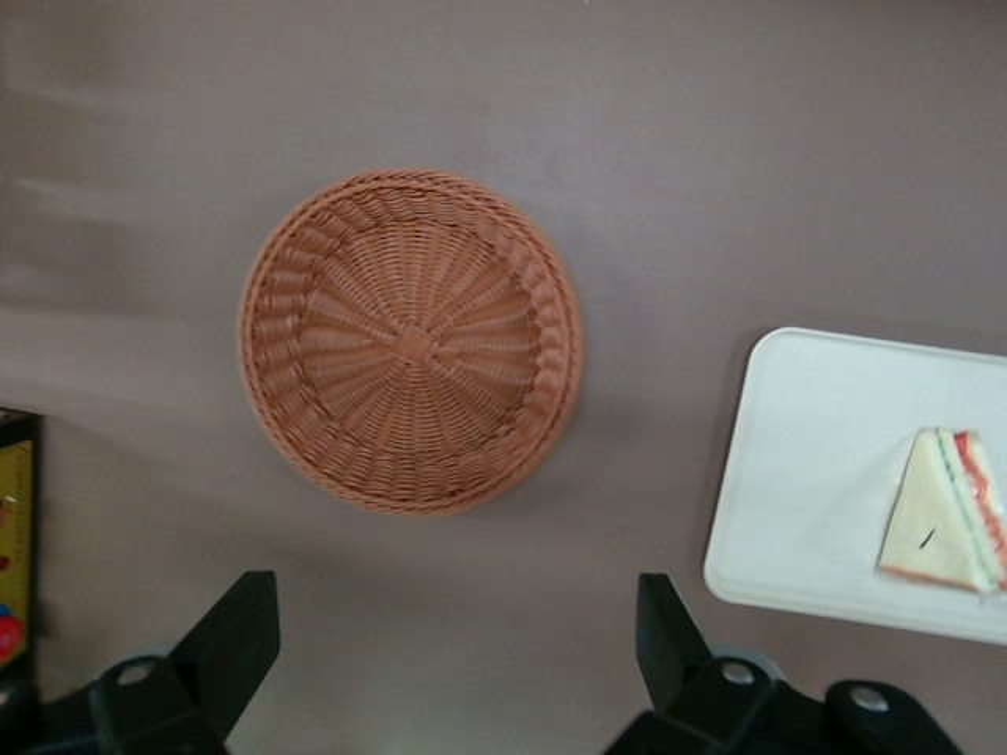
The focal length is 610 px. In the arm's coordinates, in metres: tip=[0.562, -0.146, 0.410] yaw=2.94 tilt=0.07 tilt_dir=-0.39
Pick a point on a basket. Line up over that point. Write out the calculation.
Basket: at (414, 353)
Where the gripper would land: (520, 377)
Error right in the picture ≈ -0.095 m
Error up in the picture ≈ 0.021 m
Picture right, in the arm's axes = (cos(yaw), sin(yaw)) = (cos(2.94), sin(2.94)) = (-0.980, 0.200)
Picture up, in the arm's axes = (-sin(yaw), cos(yaw)) = (-0.200, -0.980)
Move = error right × picture right + error up × picture up = -0.095 × (-0.980, 0.200) + 0.021 × (-0.200, -0.980) = (0.089, -0.040) m
Goal = tip + move = (0.562, -0.146) + (0.089, -0.040) = (0.651, -0.186) m
Distance to move = √(0.089² + (-0.040)²) = 0.098 m
Lined up before moving (within 0.02 m)? 0.098 ≥ 0.02, so no
